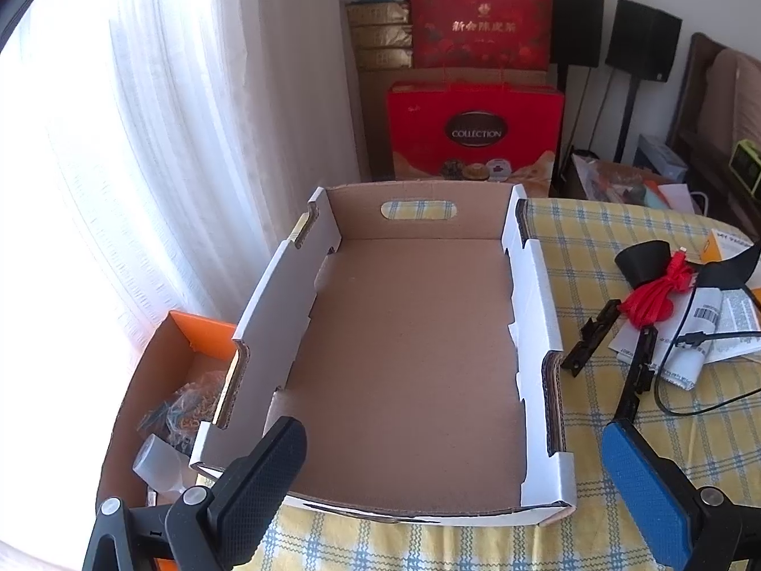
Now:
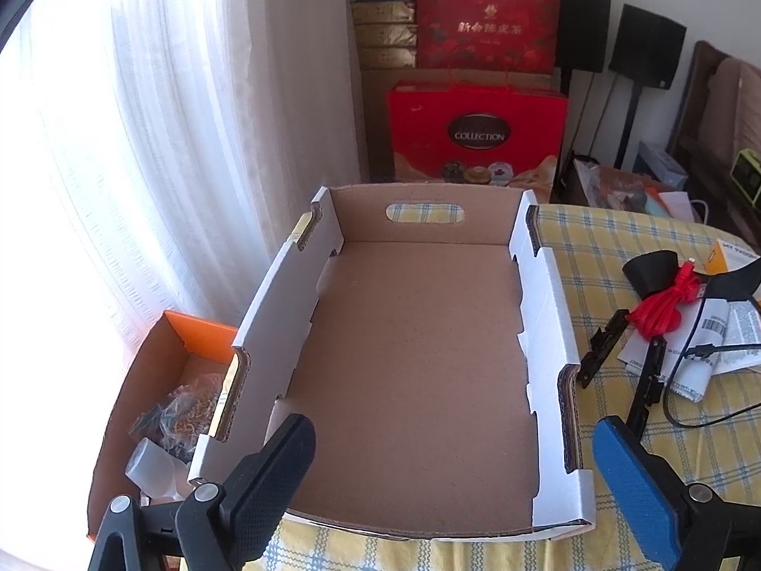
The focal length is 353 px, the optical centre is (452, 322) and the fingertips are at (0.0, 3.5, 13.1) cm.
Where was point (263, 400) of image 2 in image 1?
[262, 391]
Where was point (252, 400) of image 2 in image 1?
[252, 391]
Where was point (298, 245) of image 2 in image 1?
[296, 243]
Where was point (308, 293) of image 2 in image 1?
[307, 289]
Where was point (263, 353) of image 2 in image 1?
[262, 346]
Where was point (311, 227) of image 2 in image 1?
[308, 227]
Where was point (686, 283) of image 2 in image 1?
[678, 273]
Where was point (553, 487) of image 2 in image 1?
[537, 471]
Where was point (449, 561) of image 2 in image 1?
[439, 545]
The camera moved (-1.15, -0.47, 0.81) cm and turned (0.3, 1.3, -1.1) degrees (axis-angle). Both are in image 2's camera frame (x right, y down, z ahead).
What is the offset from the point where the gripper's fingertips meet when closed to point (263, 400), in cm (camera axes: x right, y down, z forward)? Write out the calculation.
Same point in image 1: (262, 391)
Lens distortion: too large to triangulate
Depth by eye ≈ 18.7 cm
Right of the camera ≈ -11.4 cm
Down from the camera ≈ 4.7 cm
From the fingertips = (right, down, depth) - fingertips = (-11.4, 4.7, 18.7) - (0.0, 3.5, 13.1) = (-11.4, 1.2, 5.6) cm
If I closed now, would that point be between the fingertips? no
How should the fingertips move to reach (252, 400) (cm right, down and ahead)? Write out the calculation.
Same point in image 1: (252, 391)
Lens distortion: too large to triangulate
Depth by eye ≈ 17.5 cm
Right of the camera ≈ -11.5 cm
Down from the camera ≈ 4.5 cm
From the fingertips = (right, down, depth) - fingertips = (-11.5, 4.5, 17.5) - (0.0, 3.5, 13.1) = (-11.5, 1.0, 4.4) cm
If I closed now, would that point be between the fingertips? no
